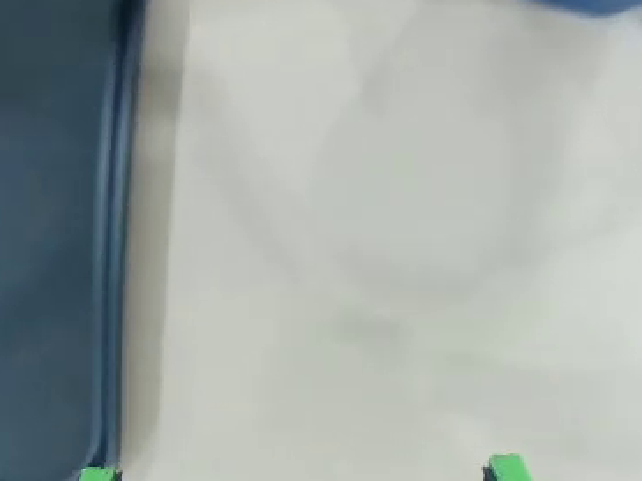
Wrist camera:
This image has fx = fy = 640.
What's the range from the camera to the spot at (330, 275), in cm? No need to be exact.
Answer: 24 centimetres
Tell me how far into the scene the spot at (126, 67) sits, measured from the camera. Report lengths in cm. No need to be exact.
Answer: 23 centimetres
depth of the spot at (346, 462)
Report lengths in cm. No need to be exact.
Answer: 25 centimetres
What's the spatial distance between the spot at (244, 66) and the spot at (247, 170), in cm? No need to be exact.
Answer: 4 centimetres
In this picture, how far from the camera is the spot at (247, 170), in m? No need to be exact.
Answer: 0.23 metres
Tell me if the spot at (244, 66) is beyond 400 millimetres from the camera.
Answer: nope
